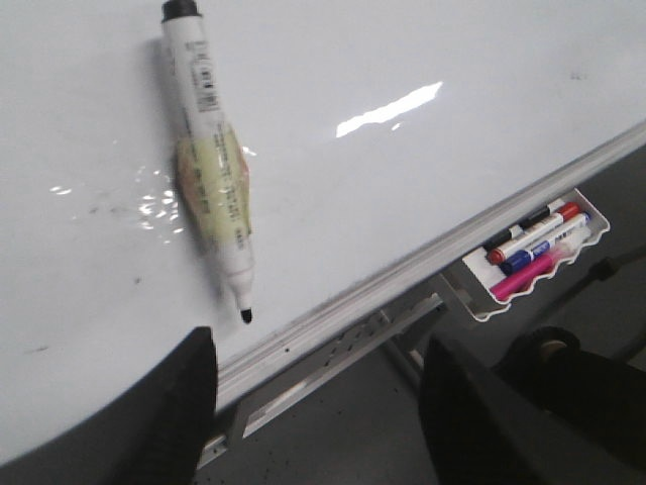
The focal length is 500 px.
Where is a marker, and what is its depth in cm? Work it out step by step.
Location: (216, 194)
Edge pixels: (178, 165), (241, 157)
Size in the image = √((241 − 178)² + (165 − 157)²) = 64 px
Actual size ≈ 2.6 cm
Distance = focal length × actual size / size in the image = 500 × 2.6 / 64 = 20.3 cm
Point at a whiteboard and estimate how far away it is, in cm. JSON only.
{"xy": [389, 120], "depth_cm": 27.3}
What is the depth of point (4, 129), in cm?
17.9
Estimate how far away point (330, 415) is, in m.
1.106
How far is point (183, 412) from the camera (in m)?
0.085
